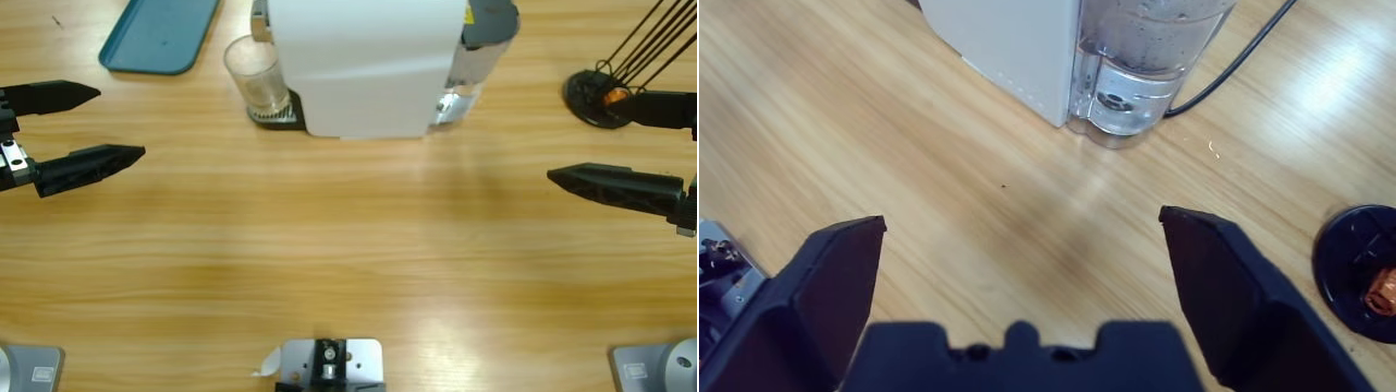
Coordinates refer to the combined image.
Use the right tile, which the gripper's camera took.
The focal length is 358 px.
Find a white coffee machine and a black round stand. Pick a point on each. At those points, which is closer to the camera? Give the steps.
White coffee machine: at (997, 2), depth ≈ 24.3 cm
Black round stand: at (1361, 272), depth ≈ 27.2 cm
Comparison: 24.3 < 27.2
Closer: white coffee machine
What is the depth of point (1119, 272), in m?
0.30
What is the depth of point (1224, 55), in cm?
33.7
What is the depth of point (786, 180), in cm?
33.5
